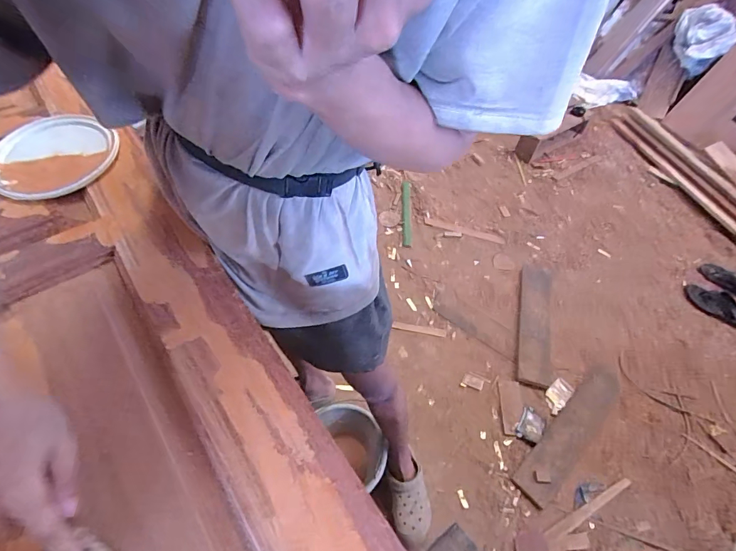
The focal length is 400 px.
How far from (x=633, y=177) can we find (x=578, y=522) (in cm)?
183.7

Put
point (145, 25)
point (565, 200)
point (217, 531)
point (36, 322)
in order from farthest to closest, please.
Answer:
point (565, 200), point (36, 322), point (217, 531), point (145, 25)

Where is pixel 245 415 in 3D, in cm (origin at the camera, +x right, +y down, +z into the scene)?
(-12.9, 14.7, 42.2)

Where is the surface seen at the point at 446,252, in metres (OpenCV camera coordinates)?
(0.342, -0.102, 1.751)

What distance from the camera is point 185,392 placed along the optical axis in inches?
17.01

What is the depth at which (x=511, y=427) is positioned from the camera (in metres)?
1.30

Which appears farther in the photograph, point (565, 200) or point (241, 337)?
point (565, 200)

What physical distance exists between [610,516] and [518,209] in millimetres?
1313

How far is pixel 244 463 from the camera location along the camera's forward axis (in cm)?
39.6

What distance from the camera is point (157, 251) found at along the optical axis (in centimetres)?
53.1

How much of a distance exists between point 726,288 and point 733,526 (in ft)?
3.40

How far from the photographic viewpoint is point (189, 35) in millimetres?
260

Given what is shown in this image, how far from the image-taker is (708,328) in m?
1.66

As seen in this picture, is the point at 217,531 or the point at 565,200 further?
the point at 565,200

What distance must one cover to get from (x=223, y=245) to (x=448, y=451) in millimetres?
1036

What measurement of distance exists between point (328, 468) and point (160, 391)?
0.659ft

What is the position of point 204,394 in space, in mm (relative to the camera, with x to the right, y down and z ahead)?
(-175, 127, 431)

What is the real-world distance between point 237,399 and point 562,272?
1660mm

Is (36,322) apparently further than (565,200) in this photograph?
No

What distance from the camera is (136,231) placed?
54.9 centimetres

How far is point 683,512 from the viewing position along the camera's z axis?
1.22 meters

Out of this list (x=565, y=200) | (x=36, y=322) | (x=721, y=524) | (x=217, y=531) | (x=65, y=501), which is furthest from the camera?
(x=565, y=200)

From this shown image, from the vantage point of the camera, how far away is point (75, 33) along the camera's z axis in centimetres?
25.1
